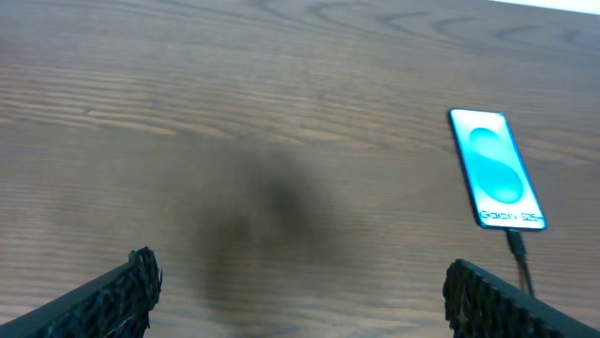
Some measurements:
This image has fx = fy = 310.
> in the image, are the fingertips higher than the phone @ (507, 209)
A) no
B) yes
A) no
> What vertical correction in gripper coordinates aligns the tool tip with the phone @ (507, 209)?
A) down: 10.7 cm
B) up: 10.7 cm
A) down: 10.7 cm
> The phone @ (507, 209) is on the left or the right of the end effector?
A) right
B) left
A) right
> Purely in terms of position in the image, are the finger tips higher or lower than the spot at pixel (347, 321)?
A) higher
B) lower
A) higher
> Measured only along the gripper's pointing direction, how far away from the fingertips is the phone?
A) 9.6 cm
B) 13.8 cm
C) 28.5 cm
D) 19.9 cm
D) 19.9 cm
